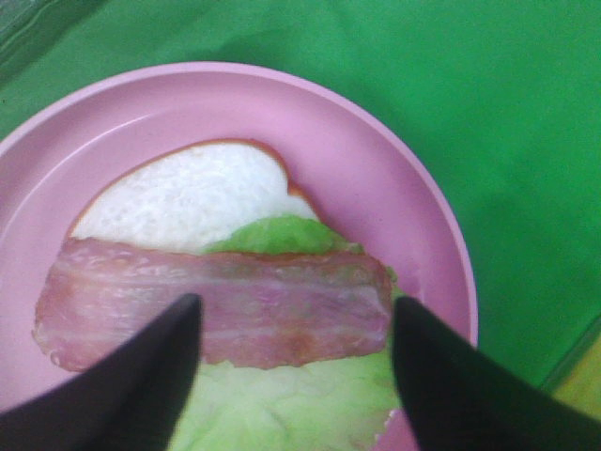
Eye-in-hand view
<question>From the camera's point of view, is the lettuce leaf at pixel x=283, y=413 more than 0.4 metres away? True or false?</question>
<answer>false</answer>
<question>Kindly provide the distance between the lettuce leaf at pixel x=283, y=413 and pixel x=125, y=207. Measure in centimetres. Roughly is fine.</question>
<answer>~10 centimetres</answer>
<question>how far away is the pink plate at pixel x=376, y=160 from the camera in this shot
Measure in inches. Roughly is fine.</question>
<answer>~7 inches</answer>
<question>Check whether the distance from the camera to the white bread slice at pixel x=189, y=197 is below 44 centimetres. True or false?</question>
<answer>true</answer>
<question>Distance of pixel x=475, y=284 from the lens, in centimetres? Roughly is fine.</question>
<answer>~23 centimetres</answer>
